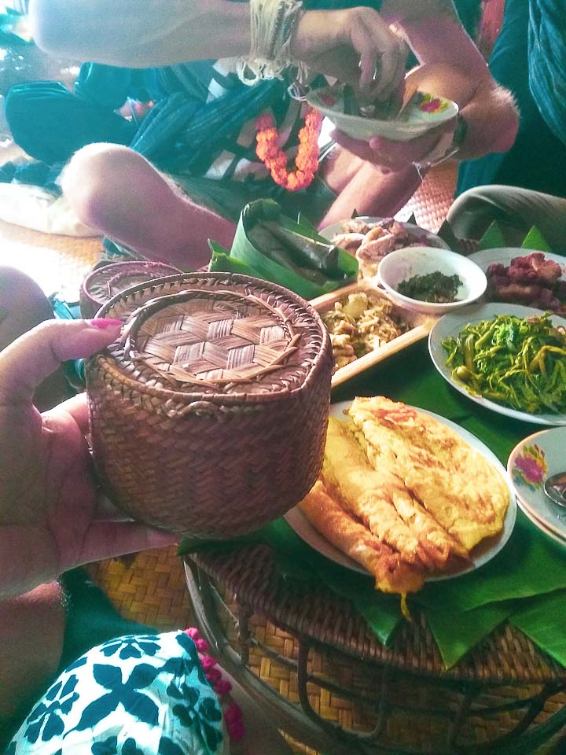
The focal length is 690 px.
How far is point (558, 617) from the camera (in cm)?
52.5
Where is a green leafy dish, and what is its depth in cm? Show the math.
Pixel: (284, 253)
Endpoints: (209, 242), (355, 275)
Apparent span = √((355 − 209)² + (275 − 242)²) = 150 px
Actual span ≈ 17.9 cm
Distance = focal length × actual span ÷ apparent span = 690 × 17.9 ÷ 150 = 82.3 cm
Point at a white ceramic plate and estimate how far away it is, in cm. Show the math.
Pixel: (475, 554)
Endpoints: (288, 522), (515, 502)
Apparent span = √((515 − 288)² + (522 − 502)²) = 228 px
Actual span ≈ 18.2 cm
Distance = focal length × actual span ÷ apparent span = 690 × 18.2 ÷ 228 = 55.1 cm
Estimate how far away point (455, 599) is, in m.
0.524
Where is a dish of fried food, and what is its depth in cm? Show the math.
Pixel: (407, 495)
Endpoints: (325, 454), (503, 543)
Apparent span = √((503 − 325)² + (543 − 454)²) = 199 px
Actual span ≈ 16.5 cm
Distance = focal length × actual span ÷ apparent span = 690 × 16.5 ÷ 199 = 57.2 cm
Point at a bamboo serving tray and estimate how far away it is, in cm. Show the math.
Pixel: (387, 348)
Endpoints: (312, 306), (428, 333)
Apparent span = √((428 − 312)² + (333 − 306)²) = 119 px
Actual span ≈ 13.2 cm
Distance = focal length × actual span ÷ apparent span = 690 × 13.2 ÷ 119 = 76.5 cm
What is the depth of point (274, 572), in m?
0.540
